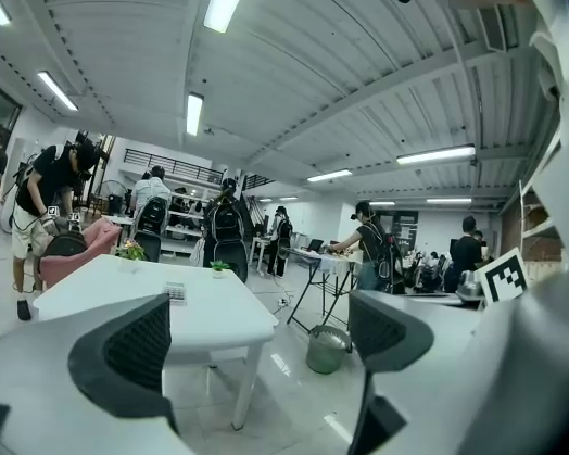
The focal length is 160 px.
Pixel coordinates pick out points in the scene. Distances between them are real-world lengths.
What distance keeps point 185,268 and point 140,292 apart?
0.382 metres

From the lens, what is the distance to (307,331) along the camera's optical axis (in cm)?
182.9

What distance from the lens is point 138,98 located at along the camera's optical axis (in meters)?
1.672

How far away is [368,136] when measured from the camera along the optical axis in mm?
2464

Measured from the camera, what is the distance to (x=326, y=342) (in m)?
1.451

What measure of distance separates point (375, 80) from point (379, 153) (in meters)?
1.782

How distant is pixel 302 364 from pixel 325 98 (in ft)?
9.908

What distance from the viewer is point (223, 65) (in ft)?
4.379

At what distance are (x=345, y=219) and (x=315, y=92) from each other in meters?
4.294

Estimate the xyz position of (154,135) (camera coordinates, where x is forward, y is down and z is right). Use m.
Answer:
(3.072, -2.387, -3.326)

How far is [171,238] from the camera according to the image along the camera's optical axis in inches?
147.78

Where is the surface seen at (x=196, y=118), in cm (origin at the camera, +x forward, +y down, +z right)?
(193.8, -164.2, -130.2)

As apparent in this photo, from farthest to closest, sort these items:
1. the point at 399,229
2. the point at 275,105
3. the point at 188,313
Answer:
the point at 399,229 → the point at 275,105 → the point at 188,313

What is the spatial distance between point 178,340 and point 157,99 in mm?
3427

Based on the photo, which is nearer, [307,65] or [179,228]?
[307,65]

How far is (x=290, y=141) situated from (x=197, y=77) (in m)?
1.864

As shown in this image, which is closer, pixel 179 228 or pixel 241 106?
pixel 241 106

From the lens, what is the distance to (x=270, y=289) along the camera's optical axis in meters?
2.956

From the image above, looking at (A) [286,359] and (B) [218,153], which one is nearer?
(A) [286,359]

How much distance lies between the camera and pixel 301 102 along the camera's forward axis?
6.417ft

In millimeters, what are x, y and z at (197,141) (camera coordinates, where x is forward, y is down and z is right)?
(3503, -2208, -2212)

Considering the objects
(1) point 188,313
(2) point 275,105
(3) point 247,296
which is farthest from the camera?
(2) point 275,105

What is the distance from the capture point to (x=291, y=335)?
5.629ft
